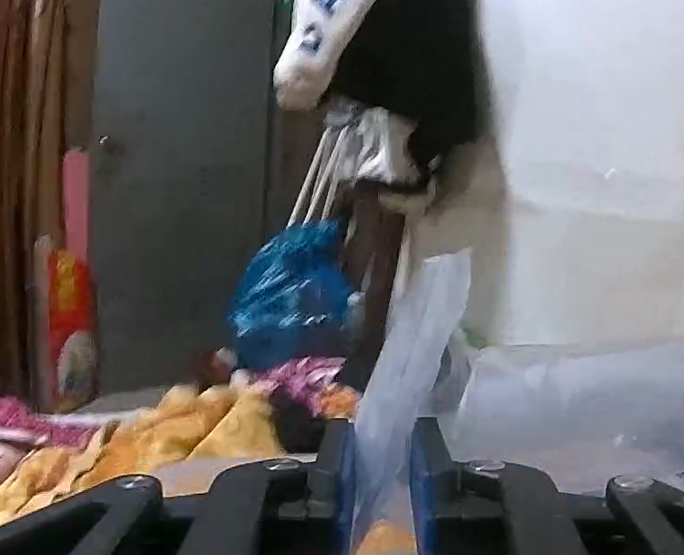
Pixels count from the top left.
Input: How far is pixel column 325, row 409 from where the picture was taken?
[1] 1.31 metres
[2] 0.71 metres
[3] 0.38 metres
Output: [1] 1.31 metres
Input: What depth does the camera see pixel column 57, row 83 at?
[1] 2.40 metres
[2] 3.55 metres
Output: [1] 2.40 metres
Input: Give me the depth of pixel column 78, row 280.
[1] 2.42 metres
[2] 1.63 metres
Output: [1] 2.42 metres
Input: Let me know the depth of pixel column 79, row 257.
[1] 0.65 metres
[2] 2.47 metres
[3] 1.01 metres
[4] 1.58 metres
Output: [2] 2.47 metres
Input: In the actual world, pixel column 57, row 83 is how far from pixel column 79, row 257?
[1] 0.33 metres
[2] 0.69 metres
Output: [2] 0.69 metres
